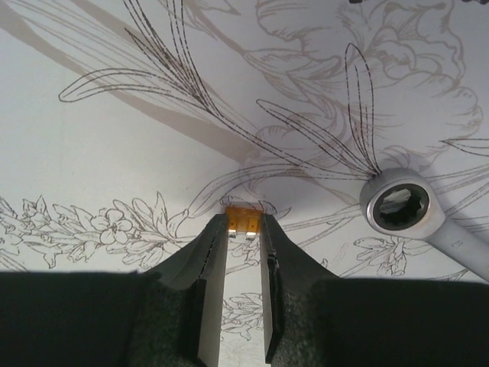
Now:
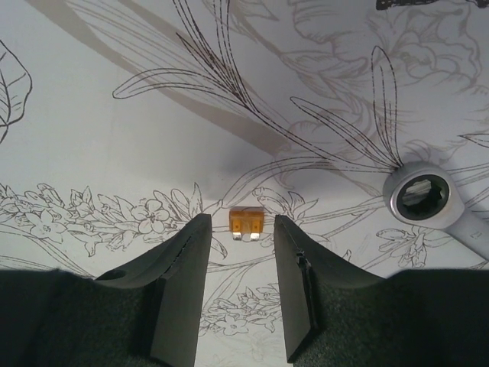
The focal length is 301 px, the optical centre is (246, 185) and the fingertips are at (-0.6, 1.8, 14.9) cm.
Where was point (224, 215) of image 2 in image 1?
[192, 225]
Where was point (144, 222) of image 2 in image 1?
[106, 232]
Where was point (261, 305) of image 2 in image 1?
[235, 314]
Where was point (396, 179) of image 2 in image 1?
[374, 187]
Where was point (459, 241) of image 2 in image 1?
[439, 250]
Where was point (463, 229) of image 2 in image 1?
[443, 238]
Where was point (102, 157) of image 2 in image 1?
[54, 165]
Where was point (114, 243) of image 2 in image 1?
[76, 254]
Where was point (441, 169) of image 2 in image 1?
[420, 177]
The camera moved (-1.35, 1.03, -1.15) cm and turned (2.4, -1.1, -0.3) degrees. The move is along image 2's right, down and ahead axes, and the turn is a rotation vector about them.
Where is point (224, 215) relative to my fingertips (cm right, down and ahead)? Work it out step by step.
In image 1: (192, 225)
Lens distortion: small
With the camera's turn undone = (192, 225) rotated by (-2.4, 1.1, 0.3) degrees = (197, 237)
Shift in x = 197 - 224 = -27 px
Pixels from centre = 197 - 246 = -49 px
Depth = (focal length · move right - pixels from centre · move ahead) / shift = (301 · (-1.35) - (-49) · (-1.15)) / (-27) = (-406.35 - 56.35) / (-27) = -462.7 / (-27) = 17.1 cm
Right of the camera = (x - centre x) · depth / focal length = (224 - 246) · 17.1 / 301 = -1.2 cm
Down from the camera = (y - centre y) · depth / focal length = (215 - 185) · 17.1 / 301 = 1.7 cm
Offset = (right, down, depth) - fingertips = (-1.2, 1.7, 17.1) - (-0.6, 1.8, 14.9) = (-0.6, -0.1, 2.2) cm
Between the fingers? maybe
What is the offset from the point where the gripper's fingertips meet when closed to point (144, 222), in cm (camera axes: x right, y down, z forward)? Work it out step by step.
In image 1: (106, 232)
Lens distortion: small
With the camera's turn undone = (106, 232) rotated by (-2.4, 1.1, 0.3) degrees = (112, 244)
Shift in x = 112 - 144 = -32 px
Pixels from centre = 112 - 246 = -134 px
Depth = (focal length · move right - pixels from centre · move ahead) / shift = (301 · (-1.35) - (-134) · (-1.15)) / (-32) = (-406.35 - 154.1) / (-32) = -560.45 / (-32) = 17.5 cm
Right of the camera = (x - centre x) · depth / focal length = (144 - 246) · 17.5 / 301 = -5.9 cm
Down from the camera = (y - centre y) · depth / focal length = (222 - 185) · 17.5 / 301 = 2.2 cm
Offset = (right, down, depth) - fingertips = (-5.9, 2.2, 17.5) - (-0.6, 1.8, 14.9) = (-5.3, 0.4, 2.6) cm
Between the fingers? no
